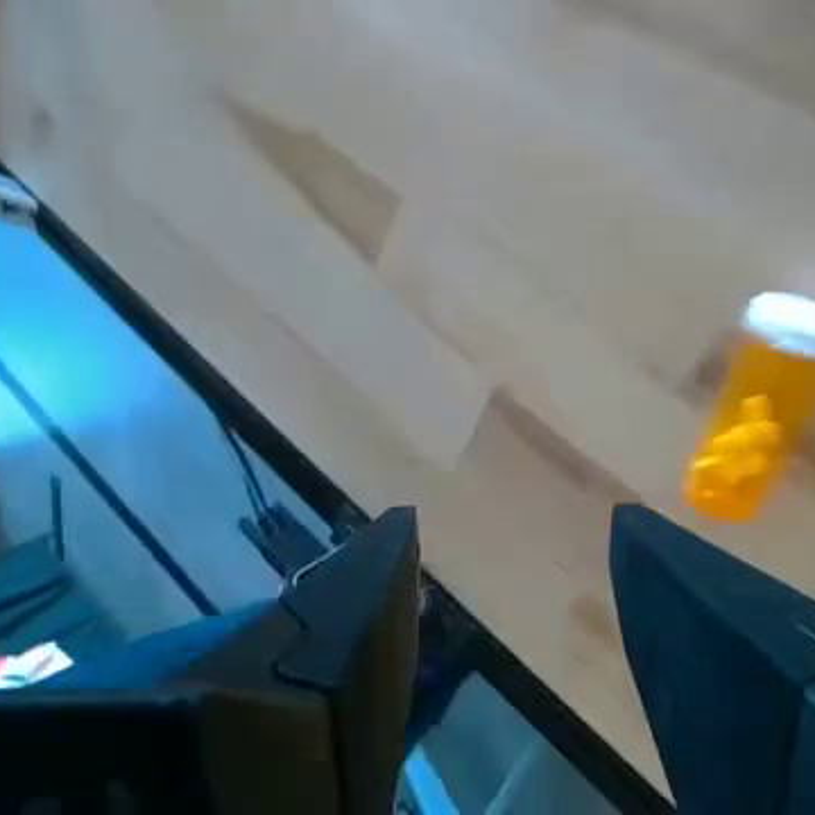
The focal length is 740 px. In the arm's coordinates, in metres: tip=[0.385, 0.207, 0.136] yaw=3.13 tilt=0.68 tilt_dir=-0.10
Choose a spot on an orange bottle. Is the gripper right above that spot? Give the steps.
Orange bottle: pixel (770, 408)
Spot straight below the gripper: (777, 372)
Gap right in the picture ≈ -0.002 m
Gap up in the picture ≈ -0.012 m
Picture right, in the arm's axes = (cos(yaw), sin(yaw)) = (cos(3.13), sin(3.13)) = (-1.000, 0.012)
Picture up, in the arm's axes = (-sin(yaw), cos(yaw)) = (-0.012, -1.000)
Move = gap right · picture right + gap up · picture up = -0.002 · (-1.000, 0.012) + (-0.012) · (-0.012, -1.000) = (0.002, 0.012) m
New position = tip + move = (0.385, 0.207) + (0.002, 0.012) = (0.387, 0.219) m
Length of the move = √(0.002² + 0.012²) = 0.012 m
Lined up (within 0.02 m)? 0.012 < 0.02, so yes
